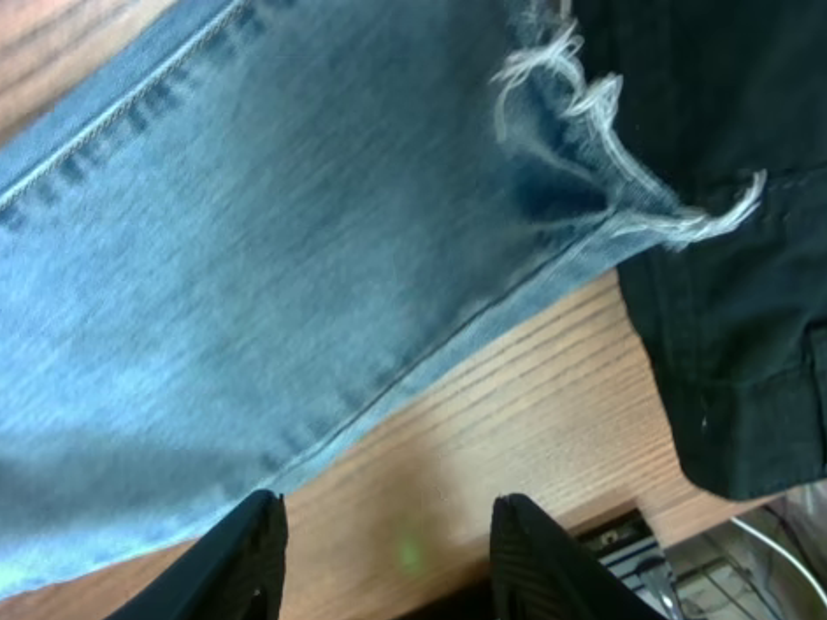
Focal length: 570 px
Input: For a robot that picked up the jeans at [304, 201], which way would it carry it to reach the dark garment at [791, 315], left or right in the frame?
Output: right
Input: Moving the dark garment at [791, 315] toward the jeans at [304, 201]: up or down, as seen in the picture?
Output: up
